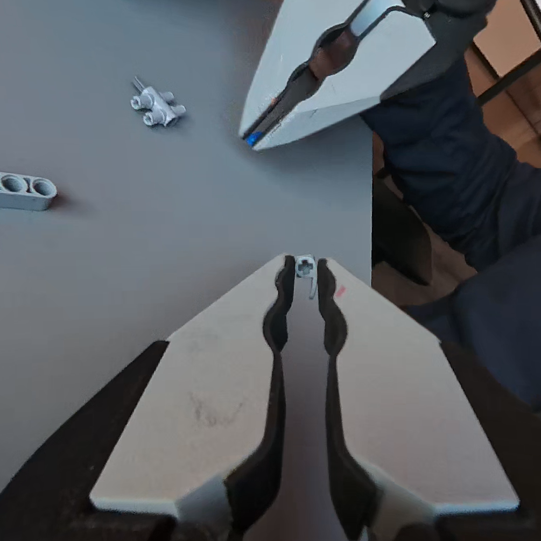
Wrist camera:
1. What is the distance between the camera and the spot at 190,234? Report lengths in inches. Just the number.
7.3
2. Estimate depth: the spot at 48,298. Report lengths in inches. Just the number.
5.4
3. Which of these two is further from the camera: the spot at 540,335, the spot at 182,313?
spot at 540,335
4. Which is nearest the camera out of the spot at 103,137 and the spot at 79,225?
spot at 79,225
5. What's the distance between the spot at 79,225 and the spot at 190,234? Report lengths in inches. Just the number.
1.7
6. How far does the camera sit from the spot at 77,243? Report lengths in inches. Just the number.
6.0
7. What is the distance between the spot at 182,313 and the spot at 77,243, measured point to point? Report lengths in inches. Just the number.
1.6
